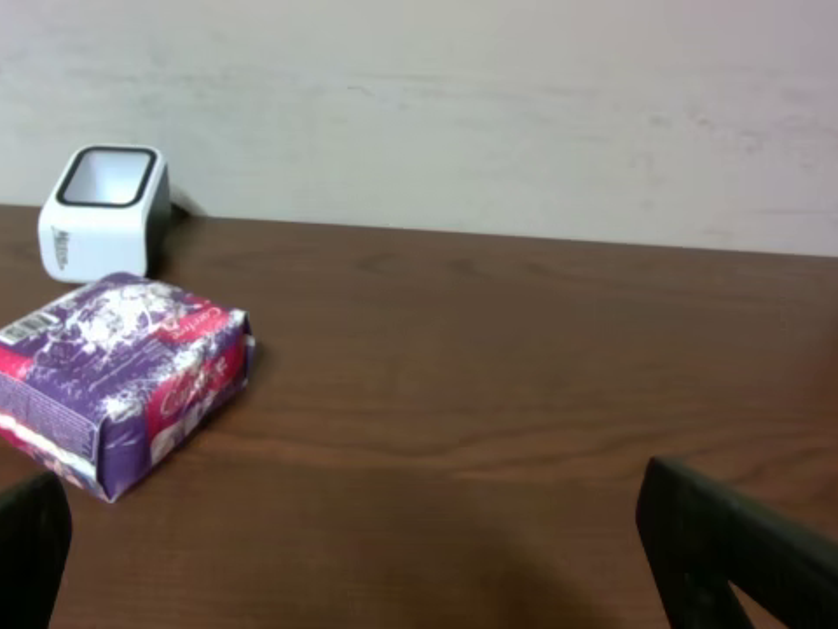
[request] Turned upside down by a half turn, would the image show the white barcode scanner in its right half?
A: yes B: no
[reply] A
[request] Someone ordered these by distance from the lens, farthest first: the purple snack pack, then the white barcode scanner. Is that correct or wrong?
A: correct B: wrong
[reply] B
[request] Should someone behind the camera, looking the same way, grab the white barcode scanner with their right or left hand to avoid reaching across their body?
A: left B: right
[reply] A
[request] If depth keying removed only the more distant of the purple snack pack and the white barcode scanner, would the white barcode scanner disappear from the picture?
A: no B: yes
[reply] B
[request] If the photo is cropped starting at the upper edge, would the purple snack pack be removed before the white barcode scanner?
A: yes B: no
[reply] B
